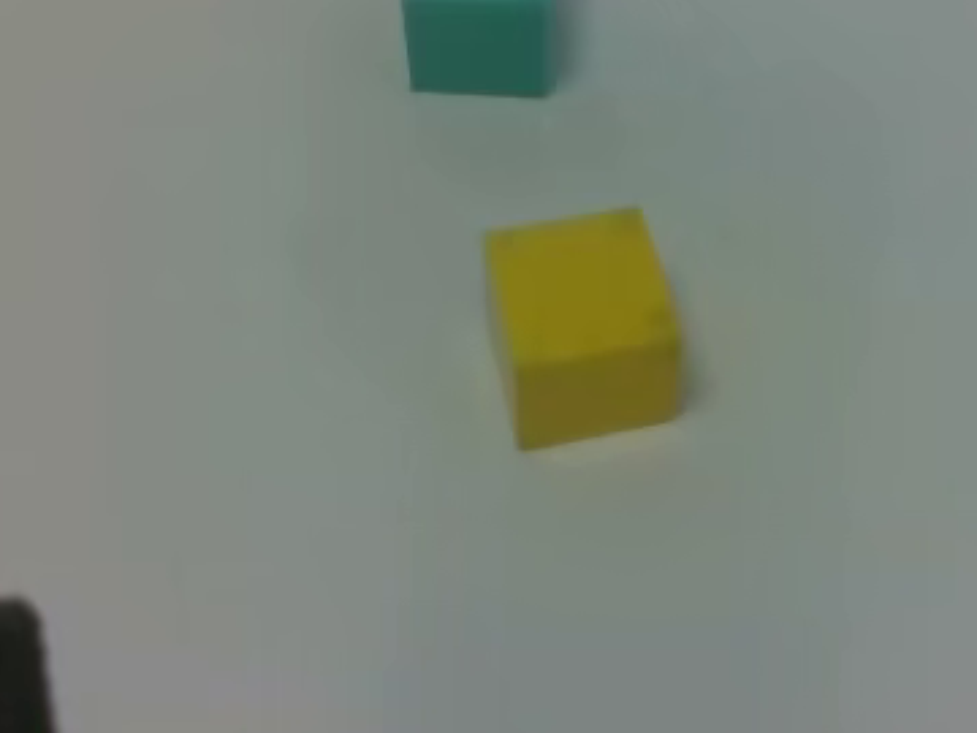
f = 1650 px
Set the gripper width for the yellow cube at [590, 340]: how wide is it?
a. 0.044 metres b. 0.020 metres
a. 0.044 metres
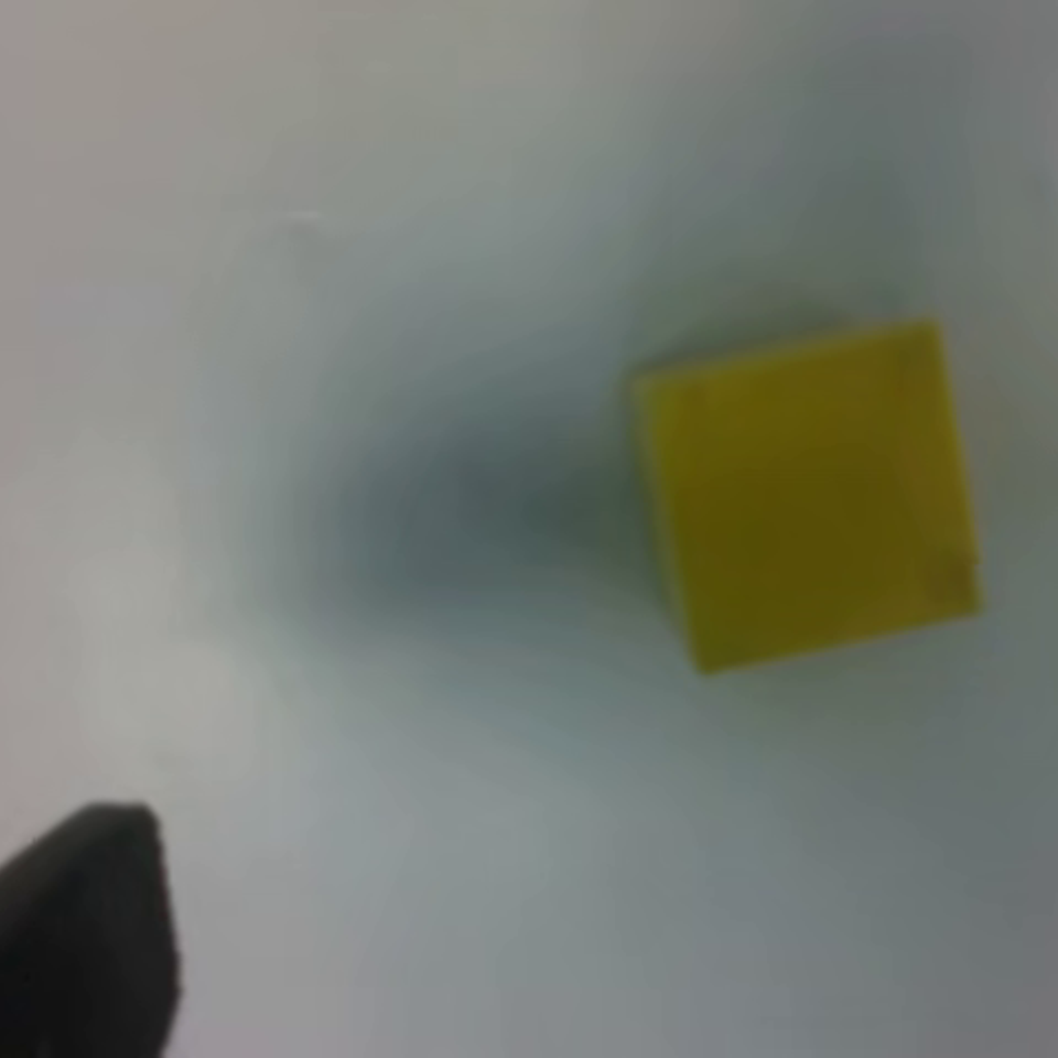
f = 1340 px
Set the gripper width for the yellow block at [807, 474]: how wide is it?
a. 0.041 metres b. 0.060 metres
a. 0.041 metres
